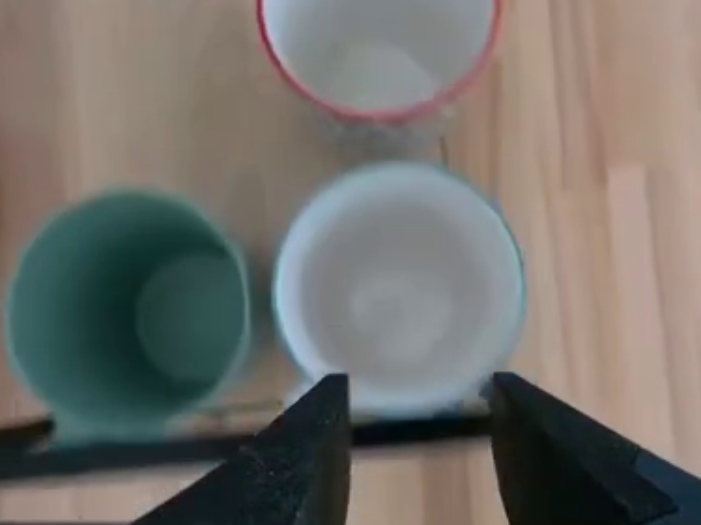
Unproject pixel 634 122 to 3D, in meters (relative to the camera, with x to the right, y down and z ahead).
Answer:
(0.168, -0.083, 0.355)

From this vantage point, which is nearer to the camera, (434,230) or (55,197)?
(434,230)

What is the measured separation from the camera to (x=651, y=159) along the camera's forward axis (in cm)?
35.3

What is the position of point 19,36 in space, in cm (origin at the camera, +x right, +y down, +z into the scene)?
(-20.1, -13.7, 37.8)

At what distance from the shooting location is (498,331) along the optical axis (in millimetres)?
198

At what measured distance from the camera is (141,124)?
1.203 ft

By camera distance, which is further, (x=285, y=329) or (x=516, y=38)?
(x=516, y=38)

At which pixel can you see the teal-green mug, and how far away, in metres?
(128, 307), 0.297 metres

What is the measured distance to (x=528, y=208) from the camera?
0.35 metres

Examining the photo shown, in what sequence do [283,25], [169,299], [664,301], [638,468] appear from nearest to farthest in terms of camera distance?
[638,468], [283,25], [169,299], [664,301]

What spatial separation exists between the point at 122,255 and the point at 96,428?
85mm

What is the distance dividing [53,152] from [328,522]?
1.163ft

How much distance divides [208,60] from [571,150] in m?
0.22

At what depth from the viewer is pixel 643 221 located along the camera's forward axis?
1.145 feet

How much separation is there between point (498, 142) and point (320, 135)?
0.10 meters

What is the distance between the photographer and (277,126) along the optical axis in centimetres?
36.1

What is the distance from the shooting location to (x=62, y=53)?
37.5cm

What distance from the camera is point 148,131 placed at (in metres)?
0.37
